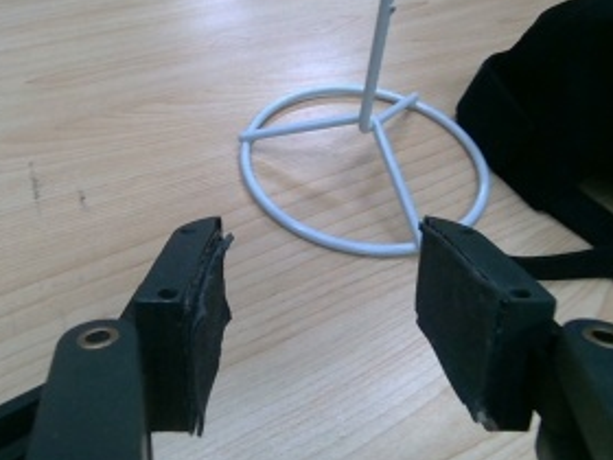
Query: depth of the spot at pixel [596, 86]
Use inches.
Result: 9.5
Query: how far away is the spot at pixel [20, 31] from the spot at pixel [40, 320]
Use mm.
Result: 250
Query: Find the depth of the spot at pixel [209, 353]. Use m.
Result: 0.085
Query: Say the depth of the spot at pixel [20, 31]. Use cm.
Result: 33.0
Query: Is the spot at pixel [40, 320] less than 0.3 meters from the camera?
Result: Yep
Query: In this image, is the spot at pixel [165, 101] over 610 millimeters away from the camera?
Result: Nope
